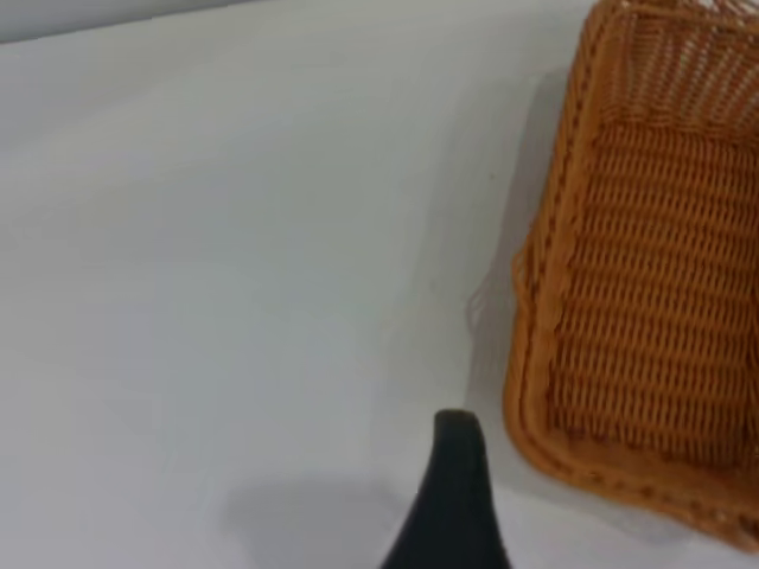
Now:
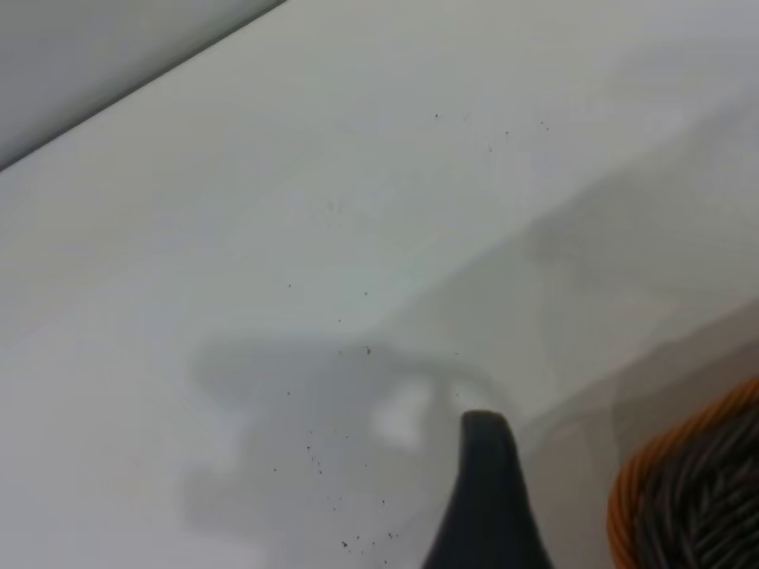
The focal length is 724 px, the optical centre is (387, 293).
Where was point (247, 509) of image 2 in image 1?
[374, 248]
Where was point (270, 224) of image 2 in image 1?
[454, 84]
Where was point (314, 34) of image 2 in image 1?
out of view
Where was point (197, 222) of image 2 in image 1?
[407, 67]
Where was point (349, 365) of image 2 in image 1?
[474, 187]
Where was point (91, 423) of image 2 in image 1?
[297, 161]
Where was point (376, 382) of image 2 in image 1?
[488, 204]
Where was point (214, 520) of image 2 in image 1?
[350, 247]
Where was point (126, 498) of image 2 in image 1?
[301, 212]
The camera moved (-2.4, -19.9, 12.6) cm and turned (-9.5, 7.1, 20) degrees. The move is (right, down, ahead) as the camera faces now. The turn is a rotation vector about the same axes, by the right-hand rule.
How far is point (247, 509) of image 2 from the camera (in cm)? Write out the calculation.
In image 1: (374, 248)
Lens distortion: small
Without the rotation = (374, 248) rotated by (9.5, -7.1, -20) degrees = (247, 150)
Shift in y = 150 − 509 = -359 px
Pixels from centre = 150 − 293 = -143 px
Depth = (focal length × move down − pixels from centre × move ahead) / shift = (724 × (-19.9) − (-143) × 12.6) / (-359) = (-14407.6 − (-1801.8)) / (-359) = -12605.8 / (-359) = 35.1 cm
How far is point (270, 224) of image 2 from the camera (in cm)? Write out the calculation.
In image 1: (454, 84)
Lens distortion: small
Without the rotation = (454, 84) rotated by (9.5, -7.1, -20) degrees = (265, -48)
Shift in y = -48 − 224 = -272 px
Pixels from centre = -48 − 293 = -341 px
Depth = (focal length × move down − pixels from centre × move ahead) / shift = (724 × (-19.9) − (-341) × 12.6) / (-272) = (-14407.6 − (-4296.6)) / (-272) = -10111 / (-272) = 37.2 cm
